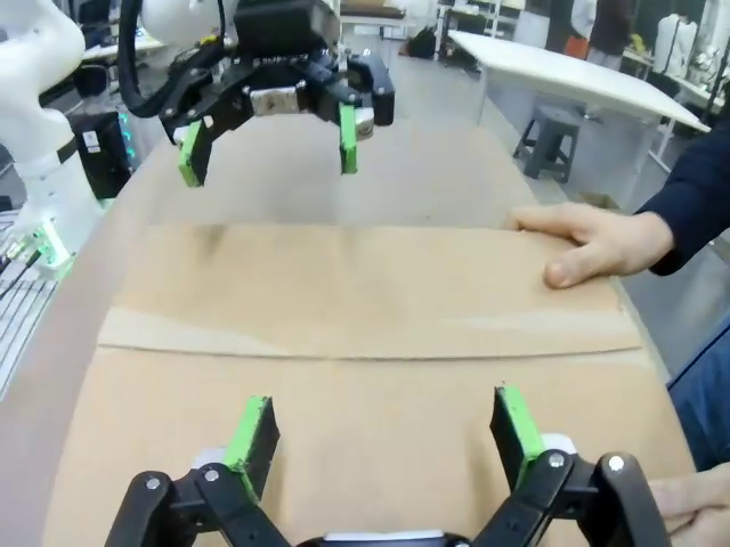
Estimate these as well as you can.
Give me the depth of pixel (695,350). about 137.7 cm
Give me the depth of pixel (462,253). about 28.0 cm
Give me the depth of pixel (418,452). about 17.5 cm
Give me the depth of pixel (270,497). about 15.4 cm
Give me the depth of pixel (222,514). about 7.8 cm
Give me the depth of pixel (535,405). about 19.7 cm
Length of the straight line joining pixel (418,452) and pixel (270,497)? about 6.8 cm
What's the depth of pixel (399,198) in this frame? about 51.1 cm
